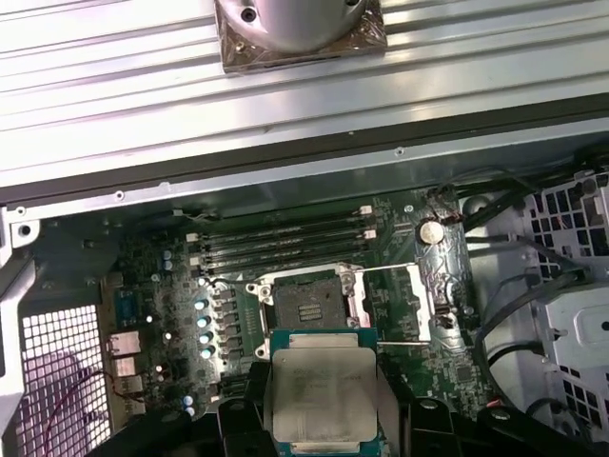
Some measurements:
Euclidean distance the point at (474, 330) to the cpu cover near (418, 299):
5 cm
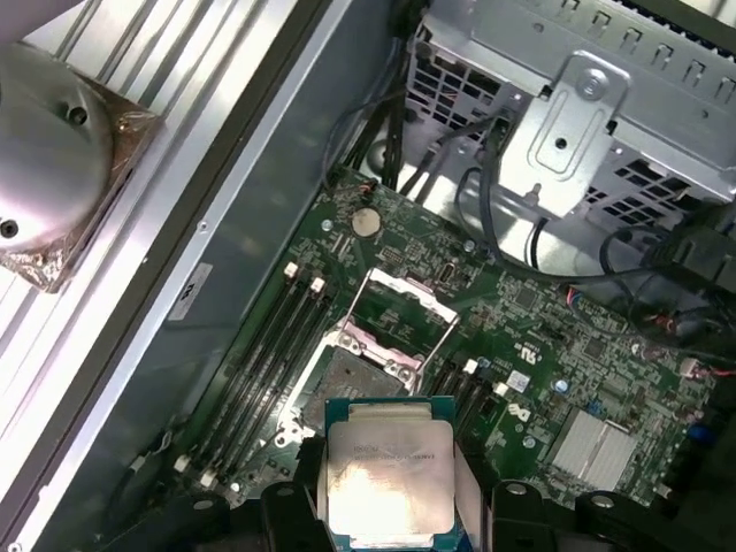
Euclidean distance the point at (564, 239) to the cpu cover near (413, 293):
12 cm
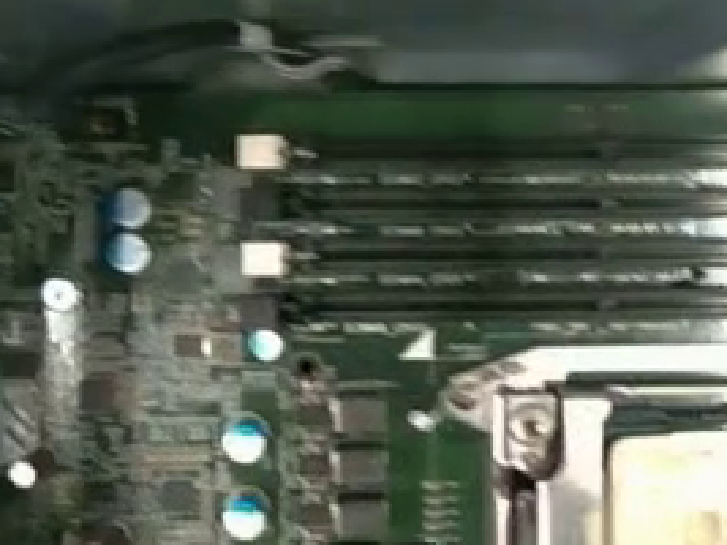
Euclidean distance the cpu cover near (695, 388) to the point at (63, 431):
13 cm
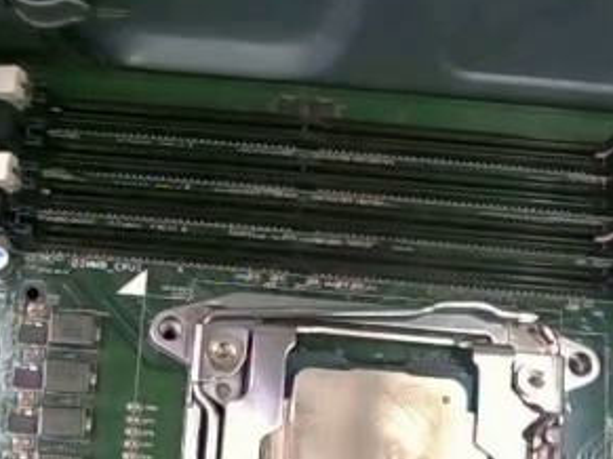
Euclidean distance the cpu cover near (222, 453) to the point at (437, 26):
10 cm
